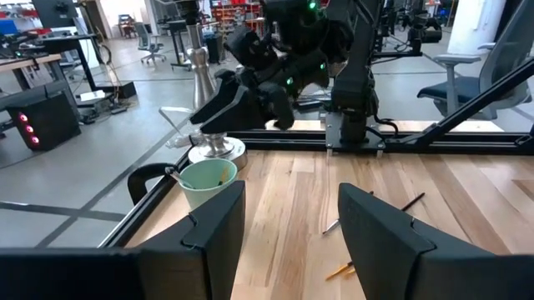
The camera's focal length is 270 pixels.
If we only count the gripper's forward direction, how far is the pale green cup from the fingertips? Measure in millimeters. Digits only.
279

hmm, the pale green cup... left of my hand or right?
left

